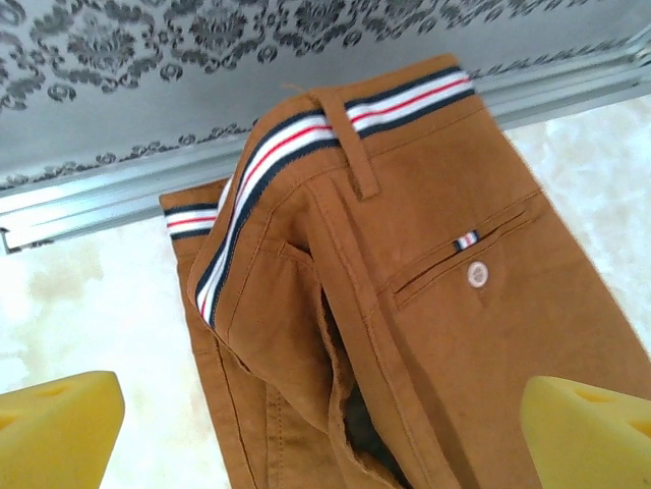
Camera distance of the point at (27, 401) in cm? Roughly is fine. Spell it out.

seven centimetres

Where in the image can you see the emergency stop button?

can't see any emergency stop button

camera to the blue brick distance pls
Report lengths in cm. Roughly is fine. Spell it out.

not in view

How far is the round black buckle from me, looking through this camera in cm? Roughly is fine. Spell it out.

not in frame

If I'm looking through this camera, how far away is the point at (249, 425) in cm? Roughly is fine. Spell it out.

twenty-two centimetres

